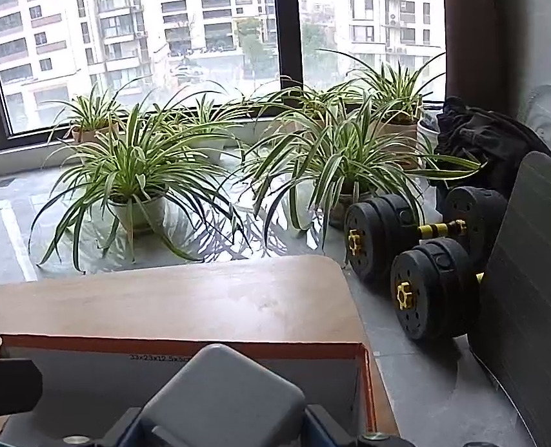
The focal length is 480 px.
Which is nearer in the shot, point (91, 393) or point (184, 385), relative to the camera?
point (184, 385)

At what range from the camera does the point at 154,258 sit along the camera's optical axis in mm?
1121

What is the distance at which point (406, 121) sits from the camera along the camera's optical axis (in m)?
1.42

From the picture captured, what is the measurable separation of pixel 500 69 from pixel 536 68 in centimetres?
17.2

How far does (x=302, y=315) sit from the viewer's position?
35.1 centimetres

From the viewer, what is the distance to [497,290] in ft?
2.46

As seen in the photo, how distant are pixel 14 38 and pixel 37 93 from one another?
253 mm

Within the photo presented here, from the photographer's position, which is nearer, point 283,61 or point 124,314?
point 124,314

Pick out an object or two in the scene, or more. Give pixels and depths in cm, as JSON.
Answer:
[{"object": "white charger", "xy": [224, 424], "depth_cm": 11.7}]

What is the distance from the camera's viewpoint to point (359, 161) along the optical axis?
110.5cm

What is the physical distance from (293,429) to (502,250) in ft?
2.39

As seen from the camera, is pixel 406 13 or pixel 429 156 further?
pixel 406 13

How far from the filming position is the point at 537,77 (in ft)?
4.14

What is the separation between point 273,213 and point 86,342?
0.94m

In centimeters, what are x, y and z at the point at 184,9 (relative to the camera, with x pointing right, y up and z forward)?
(-30.6, 79.0, 161.6)

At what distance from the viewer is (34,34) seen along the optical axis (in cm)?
159.3

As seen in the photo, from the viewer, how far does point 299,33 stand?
1.66 metres

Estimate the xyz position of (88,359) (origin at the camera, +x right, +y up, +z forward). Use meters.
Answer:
(-0.110, -0.078, 0.260)
